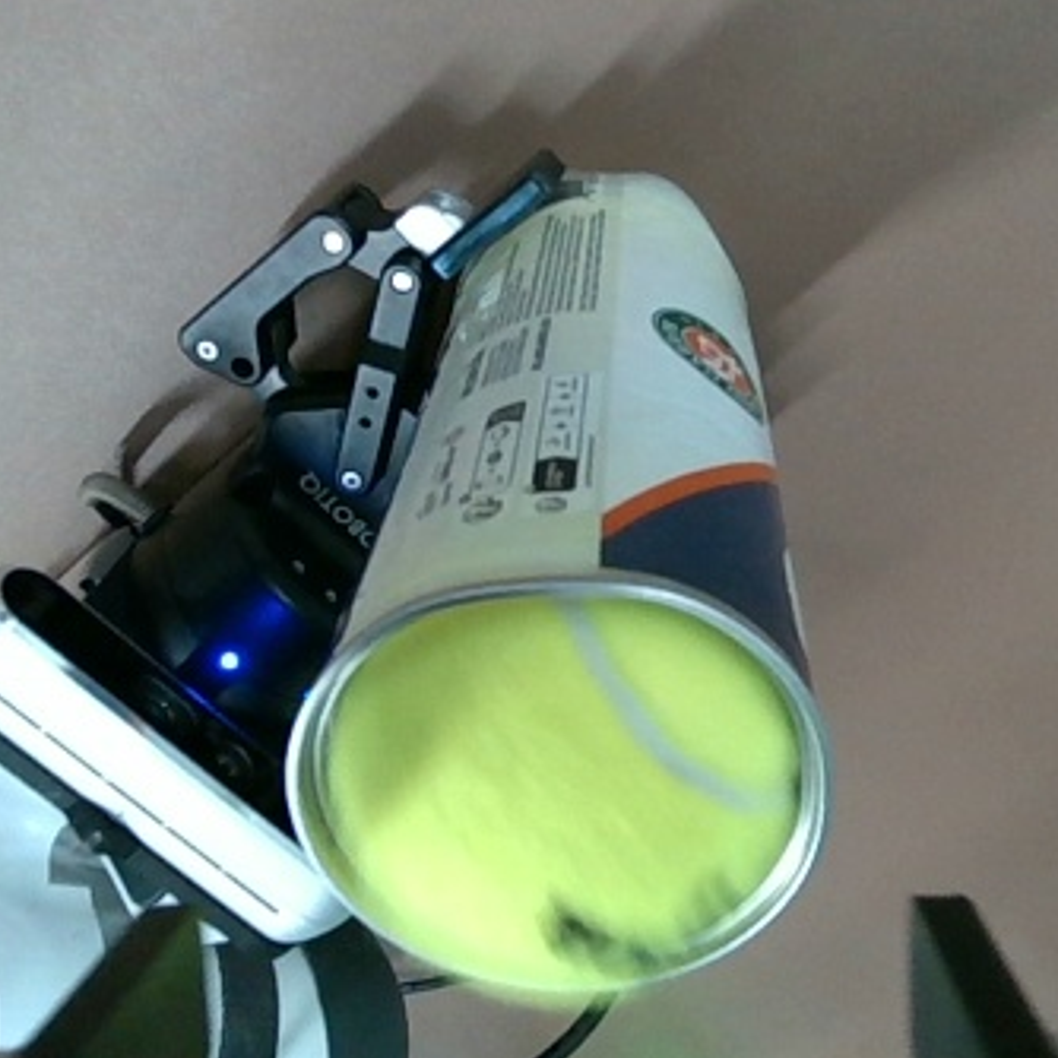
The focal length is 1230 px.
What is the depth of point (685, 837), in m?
0.170
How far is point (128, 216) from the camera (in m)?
0.339
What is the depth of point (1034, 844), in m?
0.484
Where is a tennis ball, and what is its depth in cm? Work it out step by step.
Pixel: (559, 774)
Edge pixels: (321, 796), (796, 796)
Apparent span = 796 − 321 = 475 px
Actual span ≈ 6.6 cm
Distance from the camera = focal length × actual span ÷ apparent span = 1230 × 6.6 ÷ 475 = 17.1 cm
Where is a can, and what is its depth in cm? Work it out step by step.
Pixel: (587, 473)
Edge pixels: (348, 627), (788, 549)
Apparent span = √((788 − 348)² + (627 − 549)²) = 447 px
Actual span ≈ 6.3 cm
Distance from the camera = focal length × actual span ÷ apparent span = 1230 × 6.3 ÷ 447 = 17.3 cm
